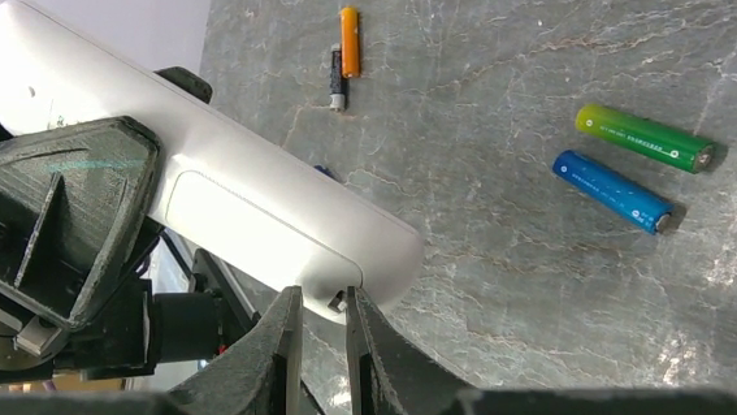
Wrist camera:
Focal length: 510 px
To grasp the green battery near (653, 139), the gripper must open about 1.0 cm.
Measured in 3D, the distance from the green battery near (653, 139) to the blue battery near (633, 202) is 2.0 cm.
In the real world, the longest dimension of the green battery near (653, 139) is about 4.3 cm.
